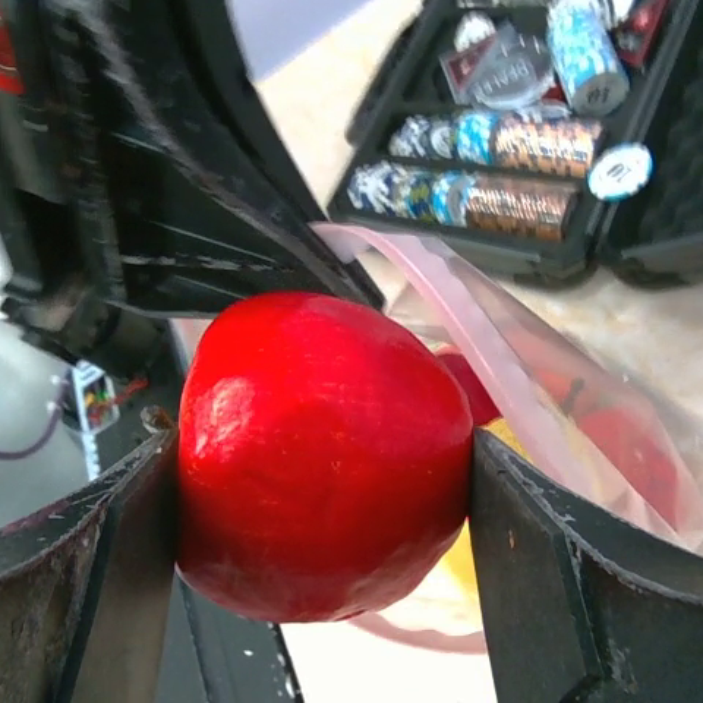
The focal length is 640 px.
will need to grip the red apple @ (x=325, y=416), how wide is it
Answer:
5.9 centimeters
